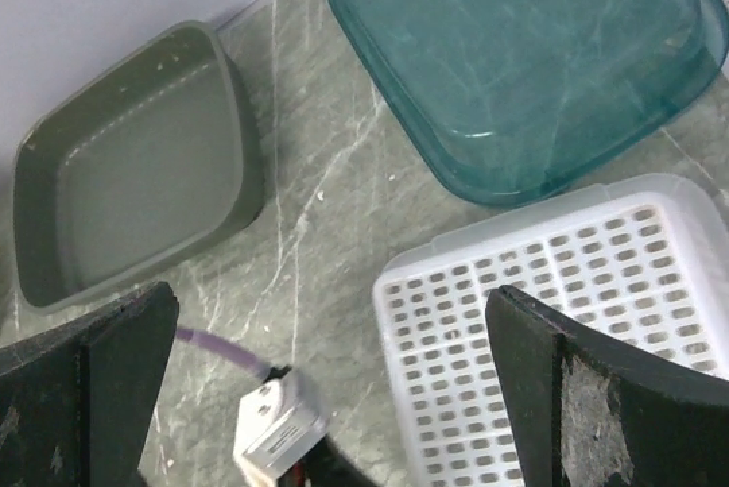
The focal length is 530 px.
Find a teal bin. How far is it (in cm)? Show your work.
Position in the image: (531, 39)
Opposite edges: (360, 57), (724, 57)
Apparent span = 724 - 360 = 364 px
True span: about 30.6 cm
Depth = focal length * true span / apparent span = 530 * 30.6 / 364 = 44.6 cm
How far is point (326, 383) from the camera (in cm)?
48.0
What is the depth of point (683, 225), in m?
0.29
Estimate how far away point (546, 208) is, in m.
0.42
